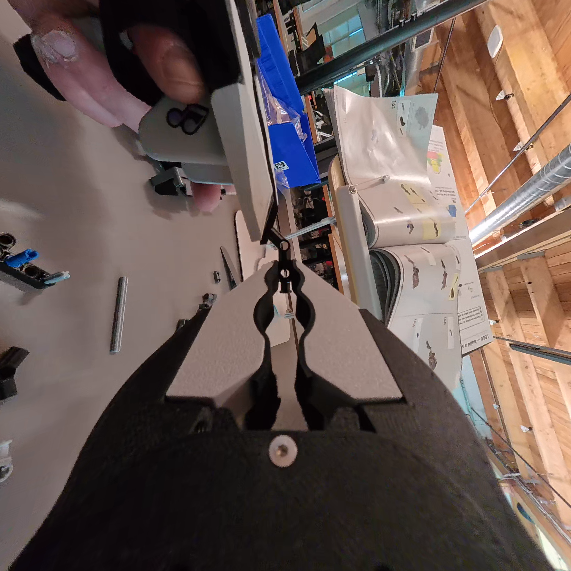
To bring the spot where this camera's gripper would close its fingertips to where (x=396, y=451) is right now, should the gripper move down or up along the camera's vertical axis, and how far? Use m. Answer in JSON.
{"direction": "down", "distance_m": 0.049}

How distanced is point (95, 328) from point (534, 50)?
4980 millimetres

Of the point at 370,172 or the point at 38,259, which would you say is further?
the point at 370,172

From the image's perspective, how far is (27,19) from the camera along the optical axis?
12.1 cm

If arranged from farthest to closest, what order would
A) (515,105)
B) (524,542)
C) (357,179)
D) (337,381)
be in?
(515,105) > (357,179) > (337,381) > (524,542)

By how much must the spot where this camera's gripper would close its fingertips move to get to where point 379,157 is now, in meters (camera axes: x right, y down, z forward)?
(0.150, -0.190, 0.232)

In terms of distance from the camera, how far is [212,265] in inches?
11.68

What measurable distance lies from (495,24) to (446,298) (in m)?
4.898

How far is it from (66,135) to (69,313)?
12.5cm

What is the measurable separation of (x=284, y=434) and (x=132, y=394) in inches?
1.66

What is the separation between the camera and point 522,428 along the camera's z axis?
4.948 metres

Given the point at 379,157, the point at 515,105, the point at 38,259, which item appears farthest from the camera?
the point at 515,105

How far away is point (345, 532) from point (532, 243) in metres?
4.182

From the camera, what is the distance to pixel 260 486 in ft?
0.146

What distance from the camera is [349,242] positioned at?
13.38 inches

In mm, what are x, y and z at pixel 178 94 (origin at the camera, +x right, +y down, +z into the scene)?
(-46, -83, 104)

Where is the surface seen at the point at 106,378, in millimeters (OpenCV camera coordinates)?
(-119, 62, 159)

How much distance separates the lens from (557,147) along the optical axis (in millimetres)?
2657

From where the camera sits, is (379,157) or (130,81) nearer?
(130,81)

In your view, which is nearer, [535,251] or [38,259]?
[38,259]

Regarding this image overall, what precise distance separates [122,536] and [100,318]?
162mm

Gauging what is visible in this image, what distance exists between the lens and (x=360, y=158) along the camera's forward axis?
1.210 feet

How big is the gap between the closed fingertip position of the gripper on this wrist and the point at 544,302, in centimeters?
514.9

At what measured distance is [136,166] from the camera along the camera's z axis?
0.218 m

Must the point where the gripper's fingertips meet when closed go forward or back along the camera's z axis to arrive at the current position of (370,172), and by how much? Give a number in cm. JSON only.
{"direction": "forward", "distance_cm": 22.2}

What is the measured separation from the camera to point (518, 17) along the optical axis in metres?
2.943

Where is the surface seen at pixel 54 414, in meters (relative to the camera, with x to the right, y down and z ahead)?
(-0.127, 0.071, 0.132)
